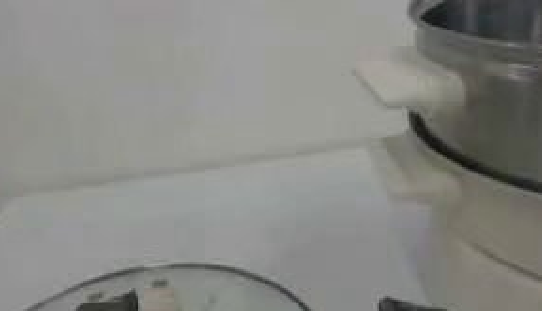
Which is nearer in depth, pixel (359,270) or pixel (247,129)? Pixel (359,270)
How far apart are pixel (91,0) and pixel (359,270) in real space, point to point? 0.405 meters
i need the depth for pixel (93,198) 0.697 meters
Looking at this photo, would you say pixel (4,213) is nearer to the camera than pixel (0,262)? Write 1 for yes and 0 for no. 0
